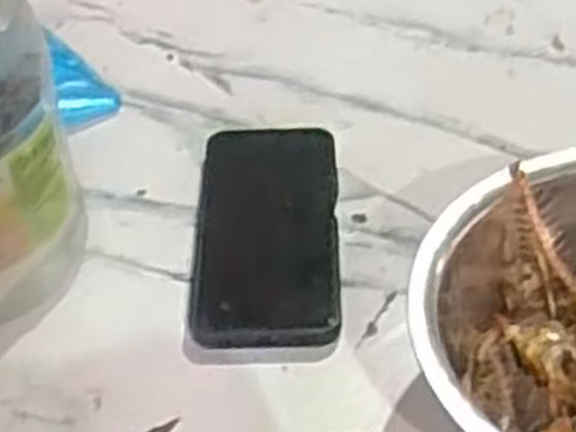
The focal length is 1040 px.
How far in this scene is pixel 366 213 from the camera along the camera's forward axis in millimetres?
609

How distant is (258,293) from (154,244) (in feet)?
0.27

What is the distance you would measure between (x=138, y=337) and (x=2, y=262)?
7.9 centimetres

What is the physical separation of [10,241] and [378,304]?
7.70 inches

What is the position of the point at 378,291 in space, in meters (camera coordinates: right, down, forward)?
(0.049, 0.041, 0.563)

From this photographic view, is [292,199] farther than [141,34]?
No

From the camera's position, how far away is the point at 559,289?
0.53 metres

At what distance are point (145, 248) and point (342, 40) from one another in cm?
23.7

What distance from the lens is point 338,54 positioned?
0.73 metres

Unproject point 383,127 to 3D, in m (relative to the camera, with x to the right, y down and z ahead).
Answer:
(0.061, -0.056, 0.662)

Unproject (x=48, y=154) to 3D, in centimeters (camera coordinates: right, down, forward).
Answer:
(-12.1, -3.1, 52.3)

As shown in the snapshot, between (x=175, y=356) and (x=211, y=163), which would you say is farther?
(x=211, y=163)

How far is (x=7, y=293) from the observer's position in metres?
0.55

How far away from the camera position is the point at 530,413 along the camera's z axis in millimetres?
469

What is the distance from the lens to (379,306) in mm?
556

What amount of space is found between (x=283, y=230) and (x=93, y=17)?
28.8 cm

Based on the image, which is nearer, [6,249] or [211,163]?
[6,249]

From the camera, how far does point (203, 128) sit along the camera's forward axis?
67.4cm

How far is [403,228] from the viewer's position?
0.60 metres

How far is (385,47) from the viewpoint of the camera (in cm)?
73.2

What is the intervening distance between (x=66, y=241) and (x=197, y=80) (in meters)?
0.18

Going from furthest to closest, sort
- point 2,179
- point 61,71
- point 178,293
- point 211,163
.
point 61,71, point 211,163, point 178,293, point 2,179

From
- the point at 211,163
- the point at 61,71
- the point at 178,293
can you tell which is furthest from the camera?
the point at 61,71
